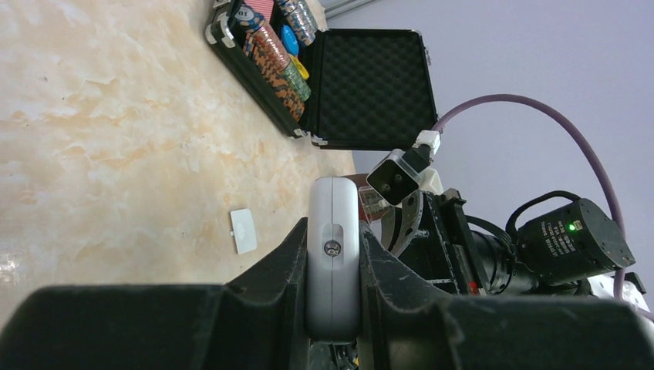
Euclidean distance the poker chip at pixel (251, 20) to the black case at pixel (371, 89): 254 mm
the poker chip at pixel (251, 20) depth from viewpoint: 430 mm
